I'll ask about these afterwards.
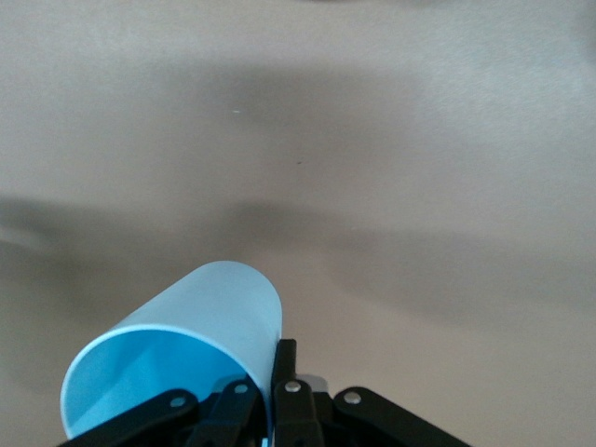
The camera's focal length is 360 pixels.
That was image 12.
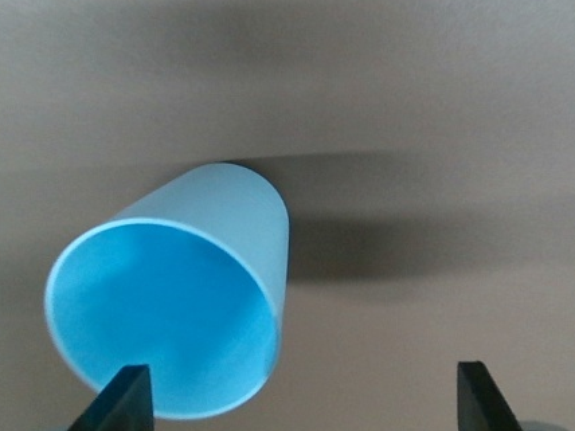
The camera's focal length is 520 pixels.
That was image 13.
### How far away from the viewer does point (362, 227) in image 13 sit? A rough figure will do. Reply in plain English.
In camera coordinates, point (362, 227) in image 13 has a depth of 9 inches.

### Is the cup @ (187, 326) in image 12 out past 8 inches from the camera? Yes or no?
No

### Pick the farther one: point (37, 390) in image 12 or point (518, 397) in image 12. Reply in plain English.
Depth comparison of point (37, 390) in image 12 and point (518, 397) in image 12: the farther is point (37, 390) in image 12.

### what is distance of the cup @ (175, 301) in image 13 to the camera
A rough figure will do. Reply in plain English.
The range from the camera to the cup @ (175, 301) in image 13 is 9 inches.

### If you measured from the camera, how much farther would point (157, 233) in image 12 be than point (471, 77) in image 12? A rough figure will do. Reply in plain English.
The depth gap between point (471, 77) in image 12 and the farther point (157, 233) in image 12 is 4 inches.

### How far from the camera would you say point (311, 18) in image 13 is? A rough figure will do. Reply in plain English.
The estimated depth of point (311, 18) in image 13 from the camera is 8 inches.

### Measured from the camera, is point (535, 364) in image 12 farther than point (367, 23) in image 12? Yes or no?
Yes

